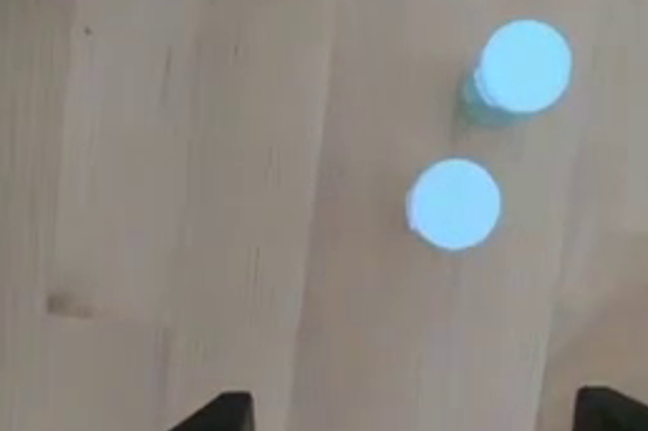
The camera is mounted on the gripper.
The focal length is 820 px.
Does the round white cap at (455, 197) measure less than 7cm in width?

Yes

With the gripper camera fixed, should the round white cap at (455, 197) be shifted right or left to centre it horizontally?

Left

